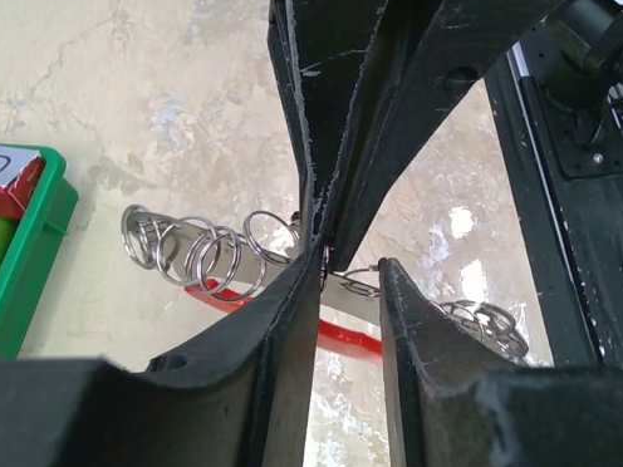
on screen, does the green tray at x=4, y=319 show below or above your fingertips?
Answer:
below
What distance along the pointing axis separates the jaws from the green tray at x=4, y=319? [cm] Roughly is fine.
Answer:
10 centimeters
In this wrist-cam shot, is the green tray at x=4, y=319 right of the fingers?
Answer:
no
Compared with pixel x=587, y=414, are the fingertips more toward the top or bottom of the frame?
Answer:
top
